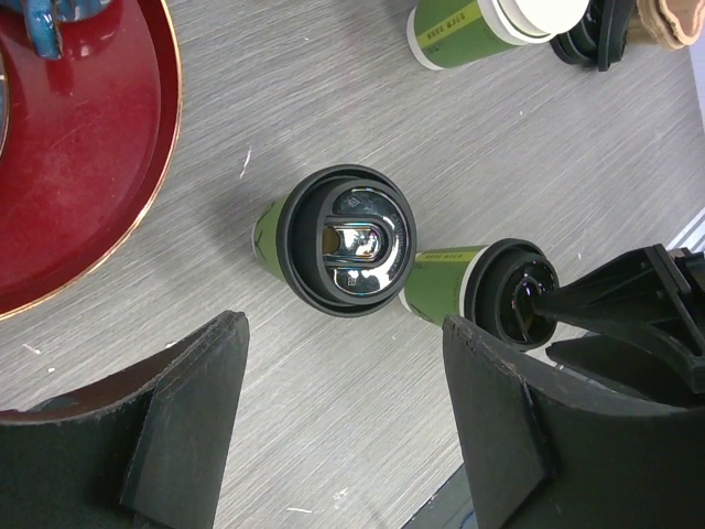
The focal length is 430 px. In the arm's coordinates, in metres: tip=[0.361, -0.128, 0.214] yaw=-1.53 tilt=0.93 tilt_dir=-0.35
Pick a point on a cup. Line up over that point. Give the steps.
Cup: at (336, 237)
Where the gripper would land: (223, 281)
Offset right in the image: about 0.036 m
Offset up in the image: about 0.031 m
Image right, in the arm's axes = (cos(yaw), sin(yaw)) = (cos(-1.53), sin(-1.53)) = (0.041, -0.999)
Image up, in the arm's axes = (-sin(yaw), cos(yaw)) = (0.999, 0.041)
Move = offset right * image right + offset up * image up = 0.036 * (0.041, -0.999) + 0.031 * (0.999, 0.041) = (0.032, -0.035) m
Target = tip + move = (0.361, -0.128) + (0.032, -0.035) = (0.393, -0.163) m
Distance to move = sqrt(0.032^2 + (-0.035)^2) = 0.047 m
Lined up already (within 0.02 m)? 0.047 >= 0.02, so no
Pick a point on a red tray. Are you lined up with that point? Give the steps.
Red tray: at (96, 112)
Where the gripper would land: (223, 281)
Offset right in the image: about -0.082 m
Offset up in the image: about 0.111 m
Image right, in the arm's axes = (cos(yaw), sin(yaw)) = (cos(-1.53), sin(-1.53)) = (0.041, -0.999)
Image up, in the arm's axes = (-sin(yaw), cos(yaw)) = (0.999, 0.041)
Move = offset right * image right + offset up * image up = -0.082 * (0.041, -0.999) + 0.111 * (0.999, 0.041) = (0.108, 0.086) m
Target = tip + move = (0.361, -0.128) + (0.108, 0.086) = (0.469, -0.042) m
Distance to move = sqrt(0.108^2 + 0.086^2) = 0.138 m
Lined up (within 0.02 m)? 0.138 >= 0.02, so no
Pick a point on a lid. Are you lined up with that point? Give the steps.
Lid: at (534, 17)
Where the gripper would land: (223, 281)
Offset right in the image: about 0.180 m
Offset up in the image: about 0.181 m
Image right, in the arm's axes = (cos(yaw), sin(yaw)) = (cos(-1.53), sin(-1.53)) = (0.041, -0.999)
Image up, in the arm's axes = (-sin(yaw), cos(yaw)) = (0.999, 0.041)
Move = offset right * image right + offset up * image up = 0.180 * (0.041, -0.999) + 0.181 * (0.999, 0.041) = (0.188, -0.172) m
Target = tip + move = (0.361, -0.128) + (0.188, -0.172) = (0.549, -0.300) m
Distance to move = sqrt(0.188^2 + (-0.172)^2) = 0.255 m
Lined up (within 0.02 m)? 0.255 >= 0.02, so no
